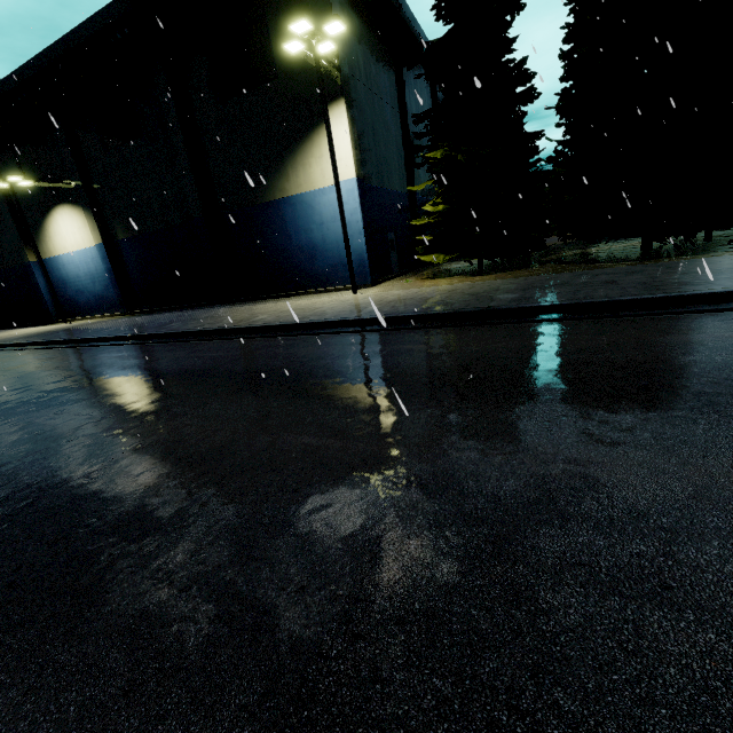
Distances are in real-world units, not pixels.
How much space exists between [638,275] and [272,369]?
9.60m

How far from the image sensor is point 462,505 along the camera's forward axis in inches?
112

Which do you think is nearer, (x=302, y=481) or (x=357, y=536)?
(x=357, y=536)

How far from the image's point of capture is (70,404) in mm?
7172

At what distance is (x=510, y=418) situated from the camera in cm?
401

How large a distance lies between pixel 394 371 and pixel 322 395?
4.29 feet

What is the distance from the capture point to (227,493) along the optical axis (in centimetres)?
348

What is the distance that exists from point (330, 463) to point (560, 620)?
2.29 meters

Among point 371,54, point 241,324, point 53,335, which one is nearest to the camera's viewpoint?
point 241,324

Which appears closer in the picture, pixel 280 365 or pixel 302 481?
pixel 302 481

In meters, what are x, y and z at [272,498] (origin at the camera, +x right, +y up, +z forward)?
(-0.85, -1.19, 3.29)

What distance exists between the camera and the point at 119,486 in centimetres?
392

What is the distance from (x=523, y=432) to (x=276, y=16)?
72.7ft

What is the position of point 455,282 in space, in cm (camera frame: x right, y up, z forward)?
(375, 356, 1550)

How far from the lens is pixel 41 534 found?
3.32 metres

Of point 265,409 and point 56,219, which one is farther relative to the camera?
point 56,219

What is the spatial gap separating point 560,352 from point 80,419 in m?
7.99

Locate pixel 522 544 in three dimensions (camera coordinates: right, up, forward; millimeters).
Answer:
(1025, -1167, 2402)

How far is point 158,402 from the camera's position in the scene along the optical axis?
254 inches

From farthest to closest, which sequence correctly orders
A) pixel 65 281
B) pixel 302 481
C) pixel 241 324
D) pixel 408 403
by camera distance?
pixel 65 281, pixel 241 324, pixel 408 403, pixel 302 481

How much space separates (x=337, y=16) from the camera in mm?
13109

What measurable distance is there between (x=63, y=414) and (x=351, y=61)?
2038 centimetres

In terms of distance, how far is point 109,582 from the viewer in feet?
8.67
